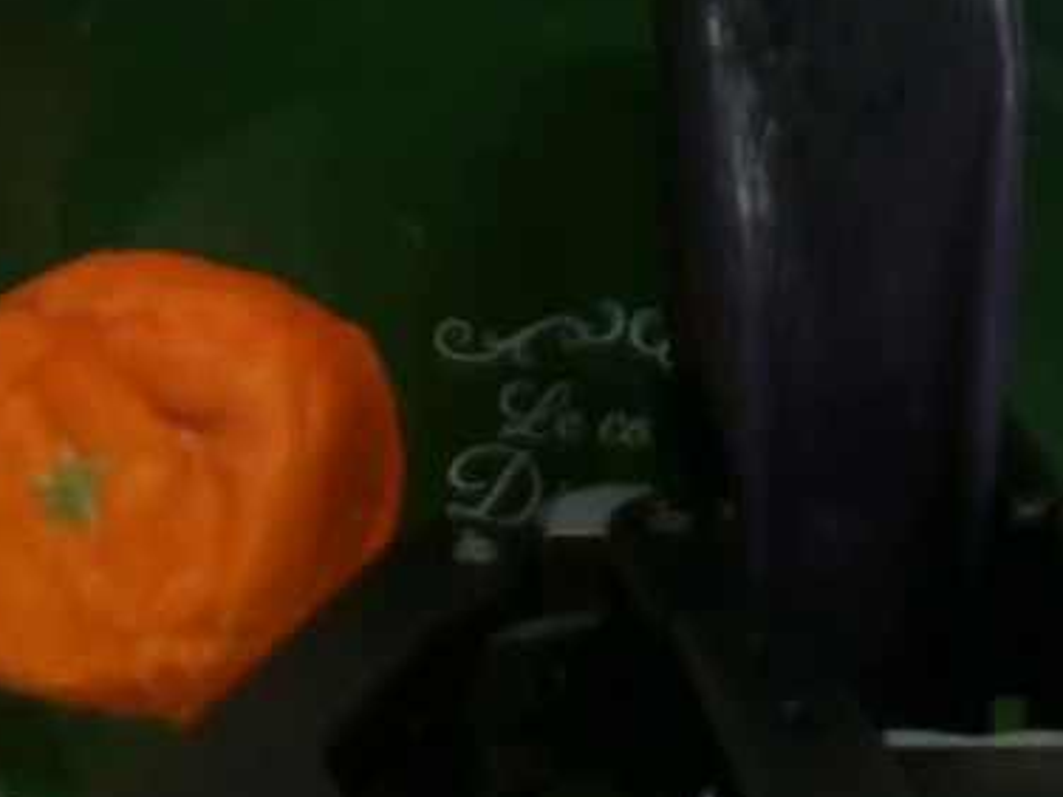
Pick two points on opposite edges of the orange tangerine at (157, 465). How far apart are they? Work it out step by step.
Actual span ≈ 5.6 cm
Edge pixels: (94, 710), (210, 262)
Apparent span = √((210 − 94)² + (710 − 262)²) = 463 px
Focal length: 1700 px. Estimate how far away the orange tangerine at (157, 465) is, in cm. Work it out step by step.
Depth = focal length × actual span / apparent span = 1700 × 5.6 / 463 = 20.6 cm
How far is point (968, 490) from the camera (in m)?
0.153
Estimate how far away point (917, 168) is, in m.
0.149
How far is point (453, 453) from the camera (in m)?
0.257
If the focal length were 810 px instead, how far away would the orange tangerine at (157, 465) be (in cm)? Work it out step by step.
Depth = focal length × actual span / apparent span = 810 × 5.6 / 463 = 9.8 cm
